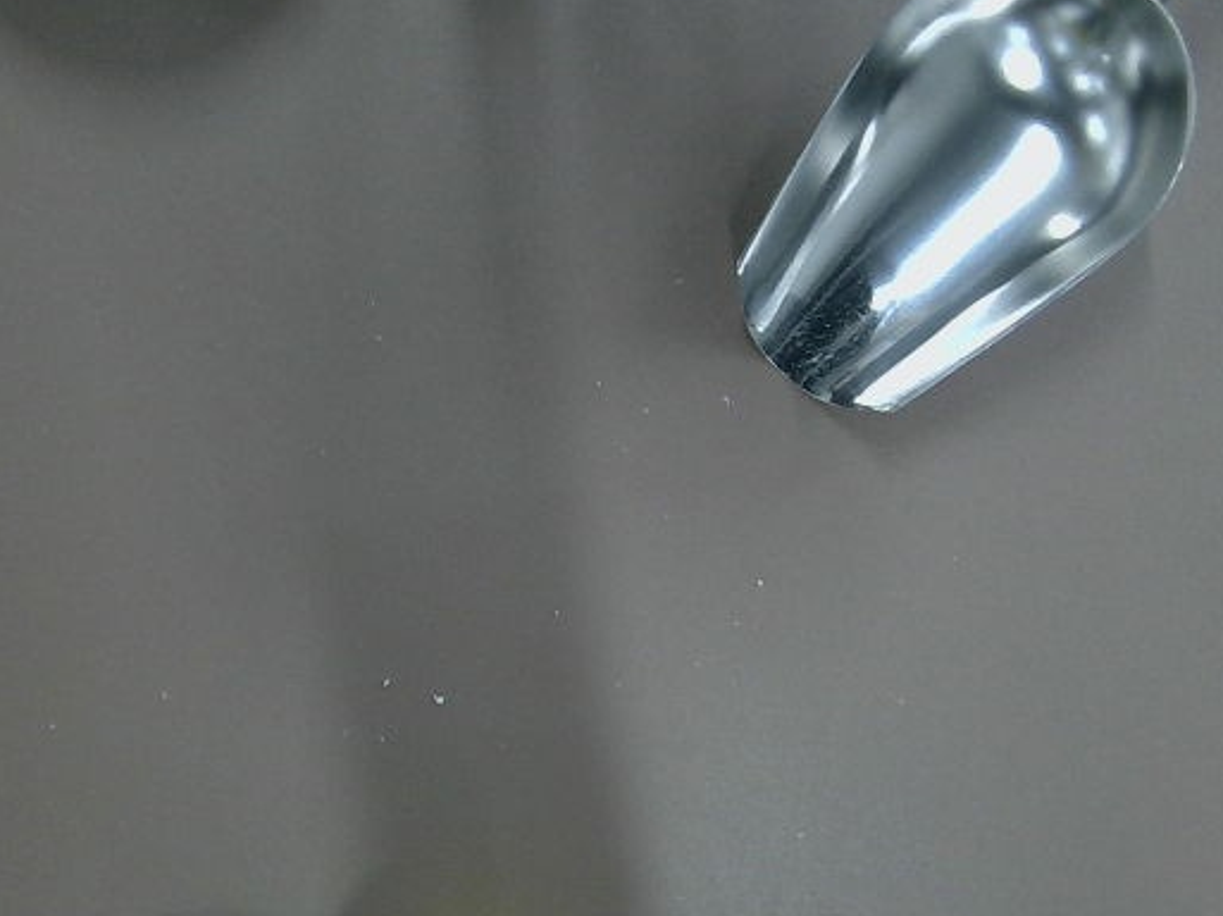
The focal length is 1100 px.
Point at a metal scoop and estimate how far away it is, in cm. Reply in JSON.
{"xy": [976, 163], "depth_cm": 34.3}
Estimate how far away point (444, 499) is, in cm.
38.3
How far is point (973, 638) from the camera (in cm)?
37.1
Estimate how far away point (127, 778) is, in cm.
39.4
